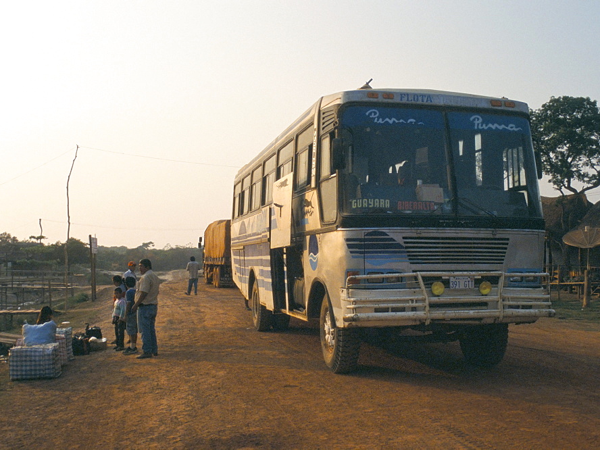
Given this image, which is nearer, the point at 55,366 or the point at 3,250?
the point at 55,366

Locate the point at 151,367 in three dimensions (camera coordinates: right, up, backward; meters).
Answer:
(-2.39, -2.30, -9.40)

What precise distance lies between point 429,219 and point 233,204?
11146 millimetres

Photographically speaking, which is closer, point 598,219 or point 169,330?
point 169,330

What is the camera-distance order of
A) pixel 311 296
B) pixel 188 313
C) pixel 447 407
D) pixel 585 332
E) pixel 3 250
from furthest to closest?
pixel 3 250
pixel 188 313
pixel 585 332
pixel 311 296
pixel 447 407

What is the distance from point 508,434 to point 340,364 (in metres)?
2.92

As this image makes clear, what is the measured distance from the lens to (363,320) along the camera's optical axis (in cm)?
686

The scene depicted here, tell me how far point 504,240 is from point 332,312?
2416 millimetres

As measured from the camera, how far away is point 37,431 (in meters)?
6.13

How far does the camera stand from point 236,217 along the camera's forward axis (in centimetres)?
1714

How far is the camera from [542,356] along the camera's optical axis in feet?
31.1

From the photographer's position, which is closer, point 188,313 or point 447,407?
point 447,407

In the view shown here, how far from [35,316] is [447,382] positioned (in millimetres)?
21977

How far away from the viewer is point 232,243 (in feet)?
56.5

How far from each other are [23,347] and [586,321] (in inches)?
536

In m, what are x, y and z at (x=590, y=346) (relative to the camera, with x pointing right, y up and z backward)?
(5.46, -2.28, -11.02)

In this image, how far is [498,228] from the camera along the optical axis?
744 centimetres

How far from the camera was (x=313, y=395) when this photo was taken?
6.96 meters

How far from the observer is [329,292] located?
7.82 metres

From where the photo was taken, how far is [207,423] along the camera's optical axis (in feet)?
19.6

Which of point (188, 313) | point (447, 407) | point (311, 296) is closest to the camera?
point (447, 407)

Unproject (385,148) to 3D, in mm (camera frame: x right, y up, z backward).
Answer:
(1096, 975, -7500)

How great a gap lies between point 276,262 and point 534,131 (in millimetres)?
23033
